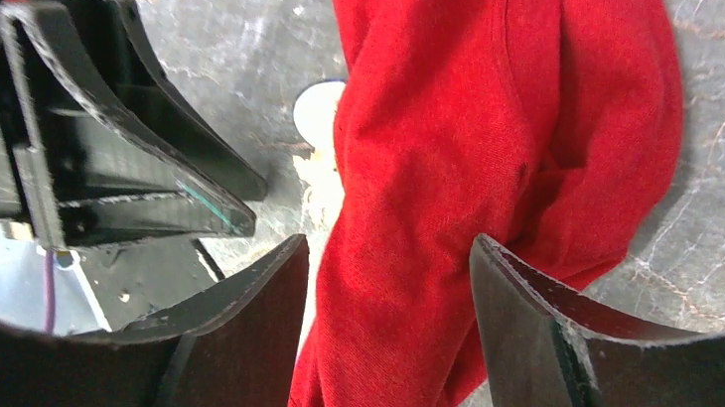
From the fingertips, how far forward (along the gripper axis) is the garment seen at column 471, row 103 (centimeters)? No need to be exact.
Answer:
4 cm or so.
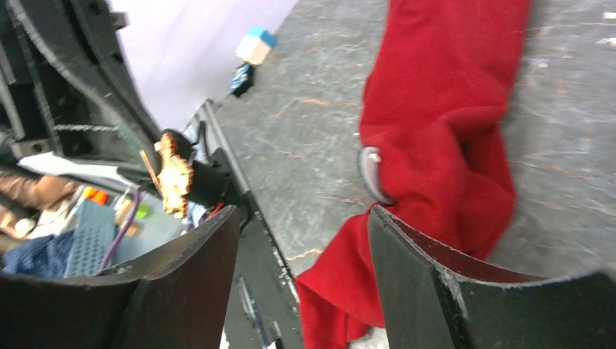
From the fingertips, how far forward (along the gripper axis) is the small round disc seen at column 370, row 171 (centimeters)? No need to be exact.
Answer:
5 cm or so.
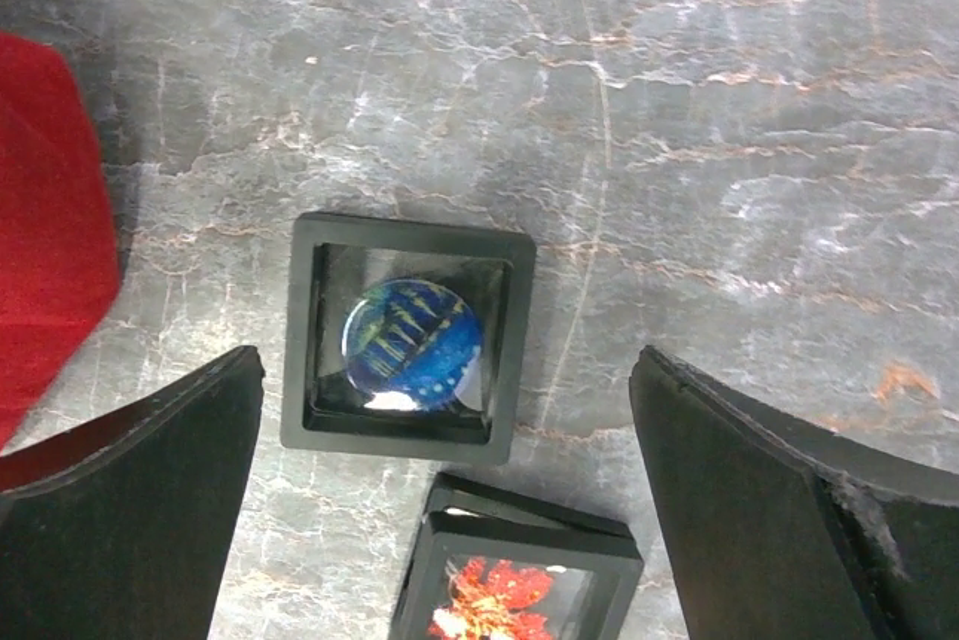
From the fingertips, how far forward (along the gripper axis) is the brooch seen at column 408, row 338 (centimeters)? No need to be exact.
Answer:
3 cm or so.
